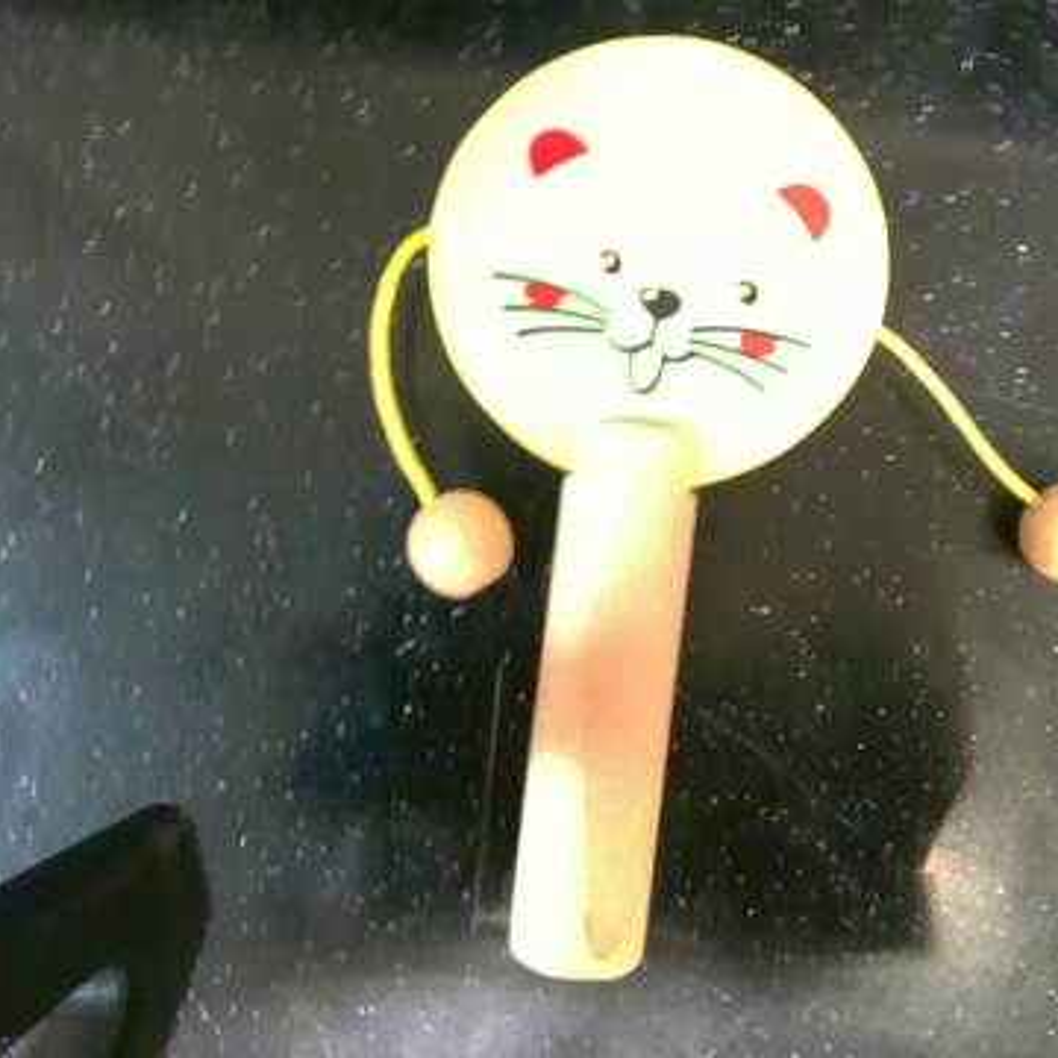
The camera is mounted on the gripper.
Query: What's the distance to the drum rattle from the camera position? No need to be exact. Answer in a sentence.
Result: The distance between the lens and the drum rattle is 97 mm.
Query: how wide the wooden handle is? No need to be exact. Answer in a sentence.
Result: The physical width of the wooden handle comes out to 13 mm.
Query: In this picture, how far from the camera is the wooden handle? No need to be exact. Use a full sentence.
Result: The distance from the camera to the wooden handle comes out to 96 mm.
Query: Find the distance between the wooden handle seen at <630, 504> and the drum rattle seen at <656, 236>. No need to be exact. Answer in a sentence.
Result: The distance of the wooden handle seen at <630, 504> from the drum rattle seen at <656, 236> is about 27 mm.
Query: Guess the length of the wooden handle. No need to be exact. Answer in a sentence.
Result: From one end to the other, the wooden handle is roughly 55 mm.
